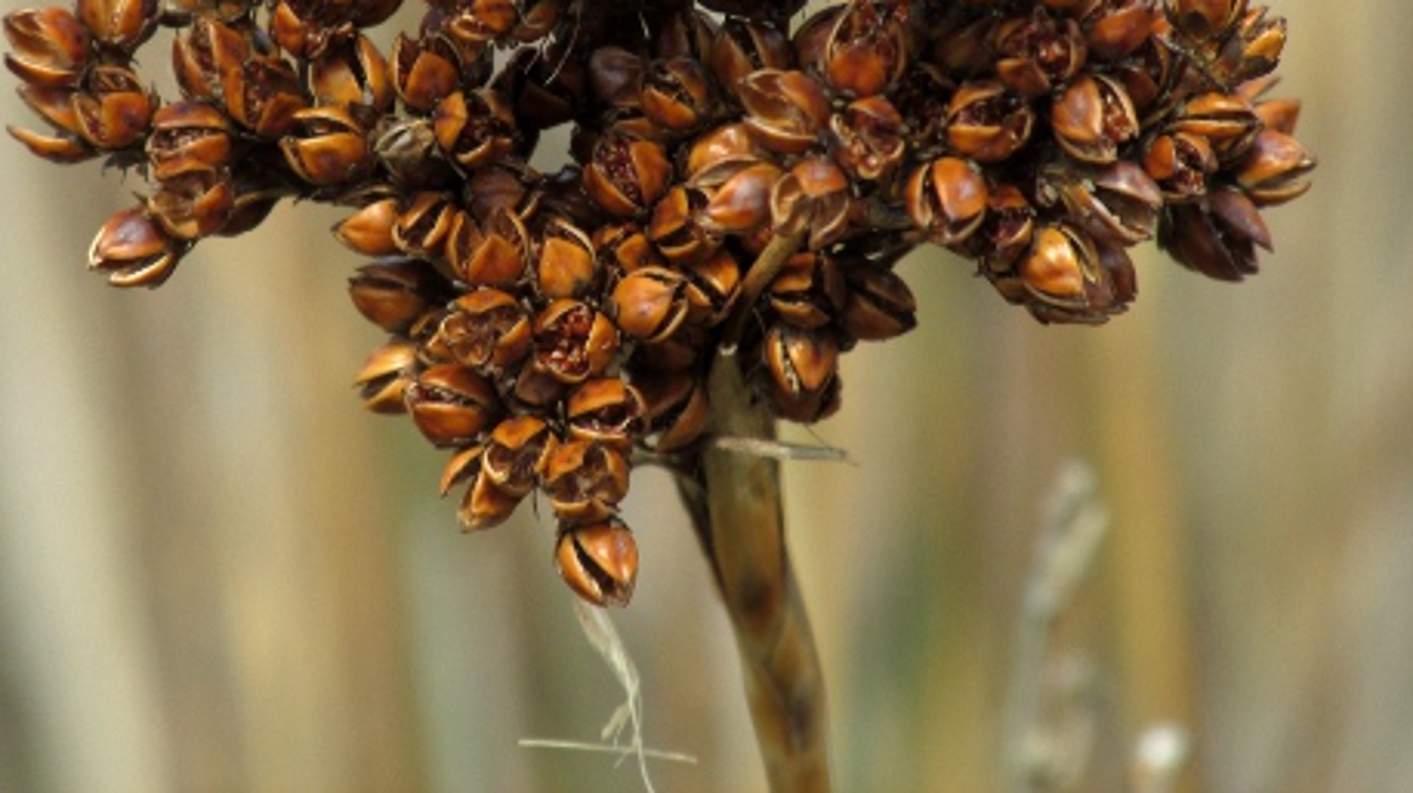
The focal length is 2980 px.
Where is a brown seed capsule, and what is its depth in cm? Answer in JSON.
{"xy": [1217, 236], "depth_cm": 11.9}
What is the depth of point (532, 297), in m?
0.115
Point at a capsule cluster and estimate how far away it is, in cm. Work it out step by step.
Position in the image: (674, 57)
Edges: (26, 94), (1275, 20)
Size in the image = √((1275 - 26)² + (94 - 20)²) = 1251 px
True size ≈ 4.8 cm
Depth = focal length × true size / size in the image = 2980 × 4.8 / 1251 = 11.4 cm
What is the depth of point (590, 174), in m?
0.116
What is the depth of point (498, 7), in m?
0.113
